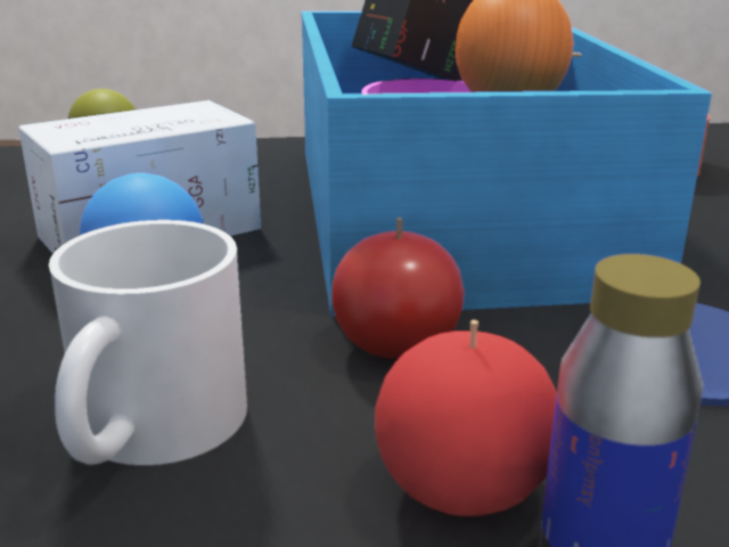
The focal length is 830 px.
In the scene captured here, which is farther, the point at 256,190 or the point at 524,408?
the point at 256,190

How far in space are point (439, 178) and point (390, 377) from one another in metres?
0.153

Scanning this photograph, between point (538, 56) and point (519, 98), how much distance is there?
8.8cm

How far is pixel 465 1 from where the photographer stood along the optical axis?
577 millimetres

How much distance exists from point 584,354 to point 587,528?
2.27 inches

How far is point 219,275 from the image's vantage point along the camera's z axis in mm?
325

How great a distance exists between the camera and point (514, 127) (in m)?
0.419

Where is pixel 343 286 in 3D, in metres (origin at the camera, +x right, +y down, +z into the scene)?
(-0.010, 0.006, 0.393)

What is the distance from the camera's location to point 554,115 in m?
0.419

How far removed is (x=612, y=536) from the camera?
25.6 cm

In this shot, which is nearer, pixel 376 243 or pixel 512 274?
pixel 376 243

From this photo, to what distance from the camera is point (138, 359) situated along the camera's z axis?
12.53 inches

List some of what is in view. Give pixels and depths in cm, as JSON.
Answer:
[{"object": "bottle", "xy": [625, 409], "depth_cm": 23.7}, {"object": "mug", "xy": [150, 341], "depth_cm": 31.6}, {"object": "box", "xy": [148, 145], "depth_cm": 50.1}]

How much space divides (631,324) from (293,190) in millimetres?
433

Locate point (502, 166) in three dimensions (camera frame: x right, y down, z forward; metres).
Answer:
(0.072, -0.055, 0.428)

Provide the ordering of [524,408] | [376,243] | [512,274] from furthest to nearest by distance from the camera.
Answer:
[512,274] > [376,243] > [524,408]

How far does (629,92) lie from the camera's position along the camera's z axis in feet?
1.383

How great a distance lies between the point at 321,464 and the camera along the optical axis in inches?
13.34
